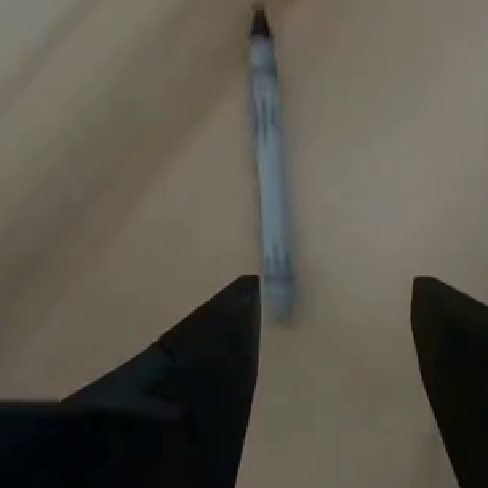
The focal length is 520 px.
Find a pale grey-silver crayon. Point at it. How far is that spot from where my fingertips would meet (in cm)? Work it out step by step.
Where the fingertips would meet: pixel (341, 303), depth ~ 11.0 cm
Pale grey-silver crayon: pixel (266, 104), depth ~ 15.8 cm
Ahead = object depth - fingertip depth = 15.8 - 11.0 = 4.8 cm
Right of the fingertips ~ -1.8 cm
Down from the fingertips ~ -5.2 cm
Total distance = sqrt(ahead**2 + right**2 + down**2) = sqrt(4.8**2 + (-1.8)**2 + (-5.2)**2) = 7.3 cm
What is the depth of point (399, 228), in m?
0.16
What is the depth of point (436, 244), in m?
0.16
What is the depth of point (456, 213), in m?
0.16
